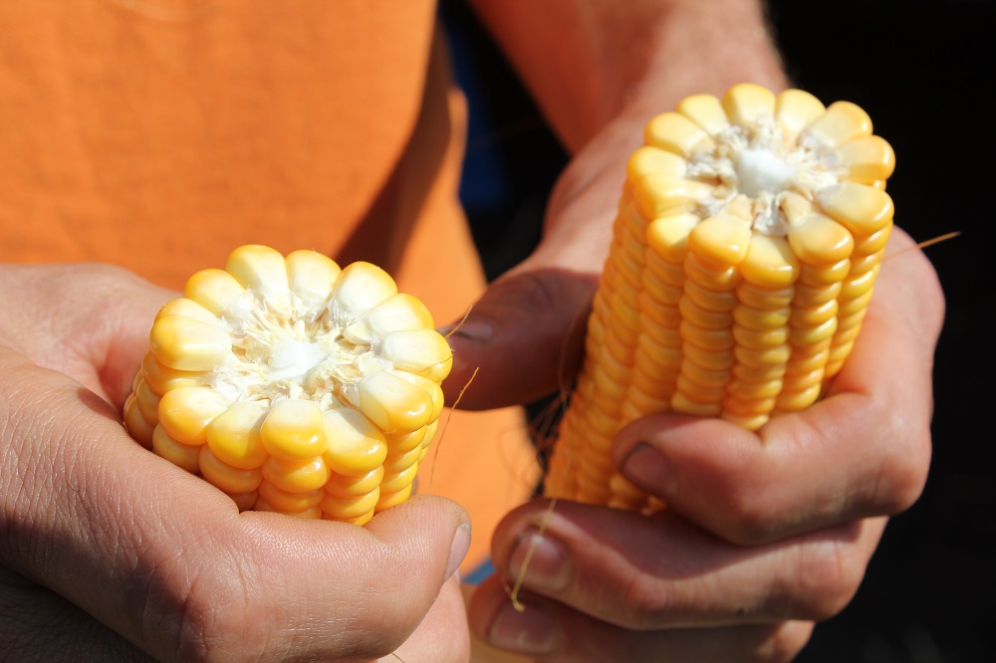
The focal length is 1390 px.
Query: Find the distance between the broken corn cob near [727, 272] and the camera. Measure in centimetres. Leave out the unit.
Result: 23.6
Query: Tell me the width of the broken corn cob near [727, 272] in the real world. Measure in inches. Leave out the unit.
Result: 1.9
